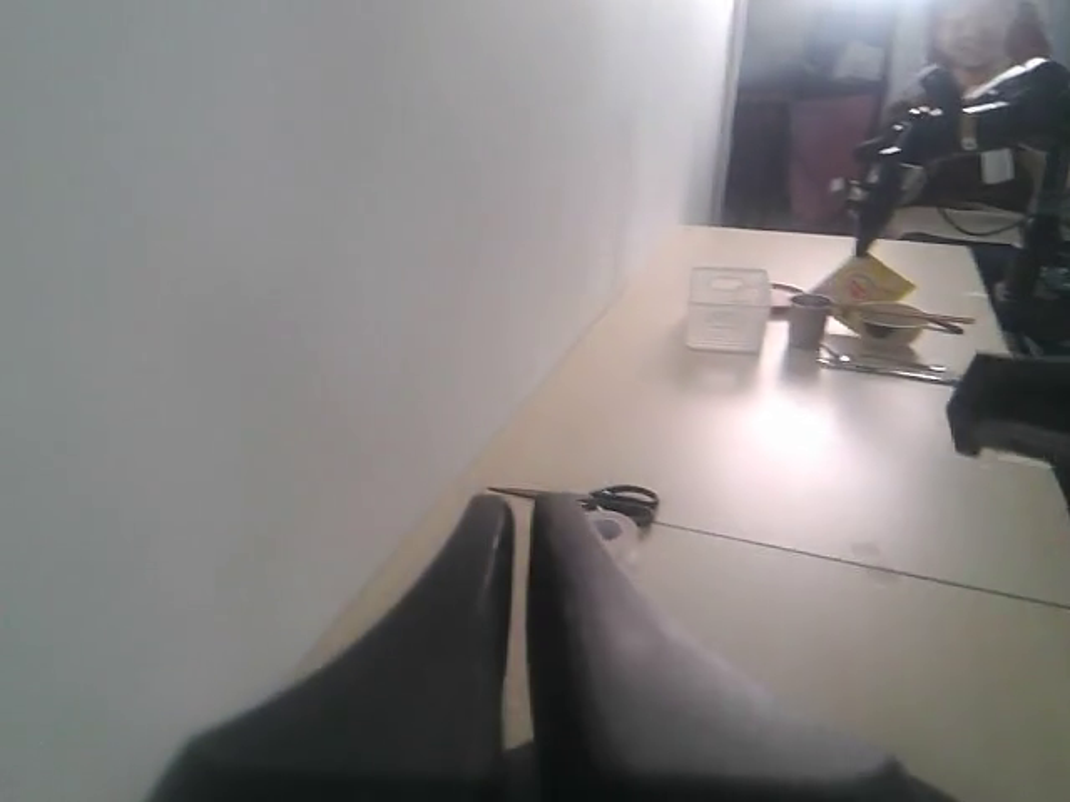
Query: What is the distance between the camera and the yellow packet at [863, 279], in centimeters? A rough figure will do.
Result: Roughly 134 centimeters
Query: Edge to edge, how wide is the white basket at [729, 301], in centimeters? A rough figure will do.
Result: Roughly 12 centimeters
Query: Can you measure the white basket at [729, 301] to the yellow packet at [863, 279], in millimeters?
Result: Roughly 237 millimeters
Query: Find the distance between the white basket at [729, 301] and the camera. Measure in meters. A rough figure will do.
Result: Roughly 1.29 meters
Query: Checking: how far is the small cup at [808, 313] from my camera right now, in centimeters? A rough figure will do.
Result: Roughly 129 centimeters
